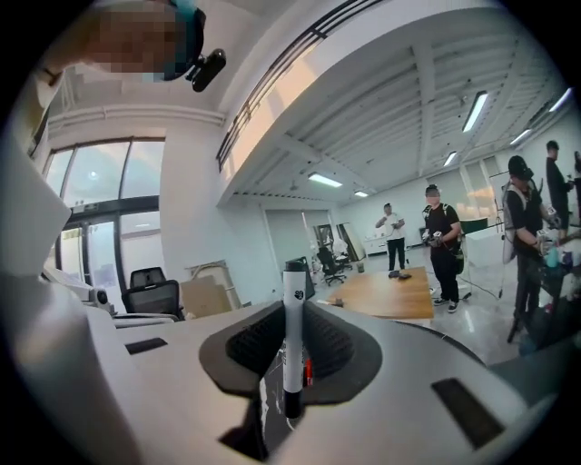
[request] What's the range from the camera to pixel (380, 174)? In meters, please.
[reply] Approximately 4.066m
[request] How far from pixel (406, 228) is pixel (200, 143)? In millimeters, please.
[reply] Approximately 7825mm
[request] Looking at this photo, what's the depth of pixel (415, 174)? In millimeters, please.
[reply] Approximately 4205mm
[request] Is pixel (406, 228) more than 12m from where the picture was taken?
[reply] Nope
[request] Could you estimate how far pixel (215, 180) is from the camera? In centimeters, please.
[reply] Approximately 303.5cm
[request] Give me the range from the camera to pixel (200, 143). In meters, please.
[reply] Approximately 2.861m
